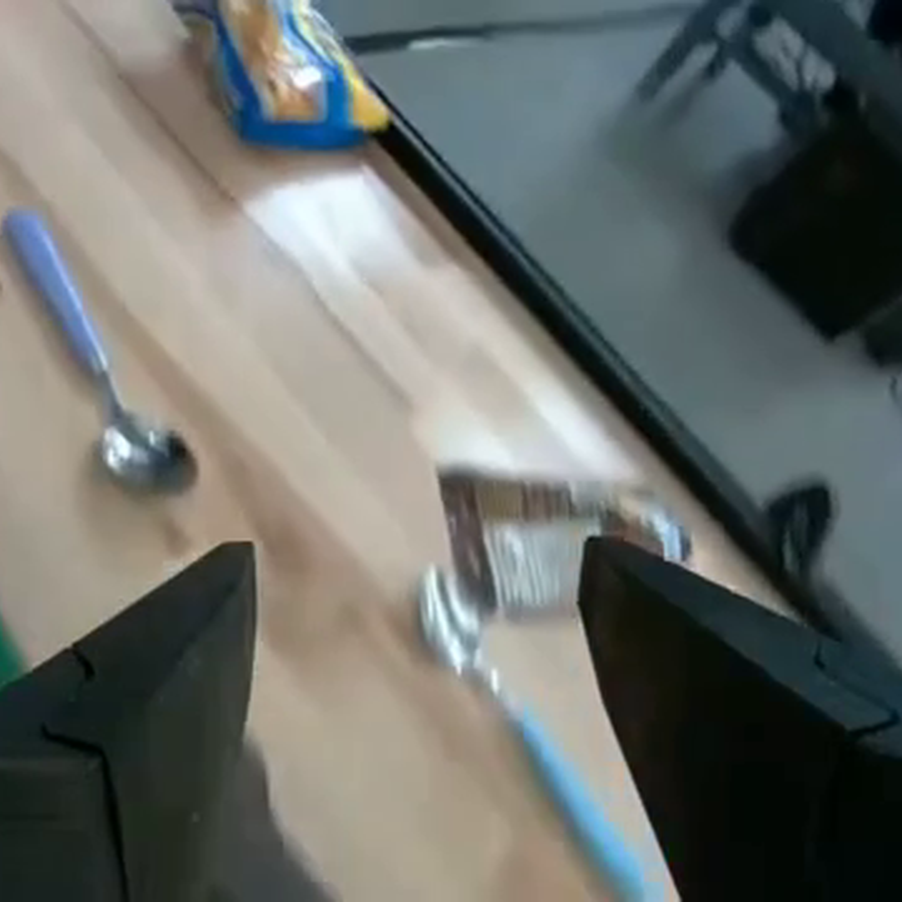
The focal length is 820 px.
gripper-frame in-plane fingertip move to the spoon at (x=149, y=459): Left by 10.0cm and down by 7.1cm.
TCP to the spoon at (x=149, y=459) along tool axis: 22.4cm.
